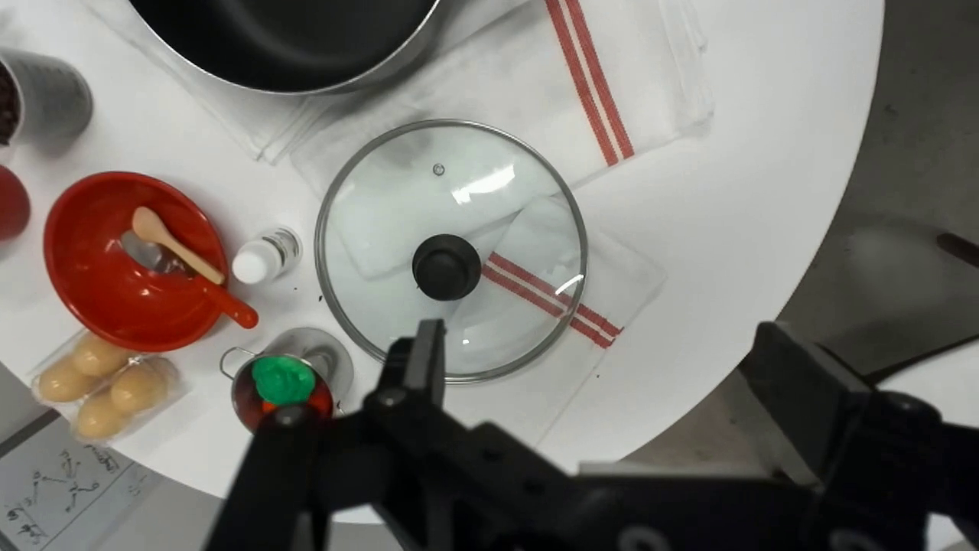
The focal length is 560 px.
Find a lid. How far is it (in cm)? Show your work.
Position in the image: (453, 242)
Endpoints: (322, 206), (582, 291)
Apparent size = sqrt((582 - 322)^2 + (291 - 206)^2) = 274 px
Real size ≈ 25.3 cm
Depth = focal length * real size / apparent size = 560 * 25.3 / 274 = 51.7 cm
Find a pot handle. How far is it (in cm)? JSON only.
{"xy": [235, 349], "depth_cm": 56.8}
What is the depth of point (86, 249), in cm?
50.5
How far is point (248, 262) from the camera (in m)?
0.472
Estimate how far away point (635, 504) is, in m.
0.087
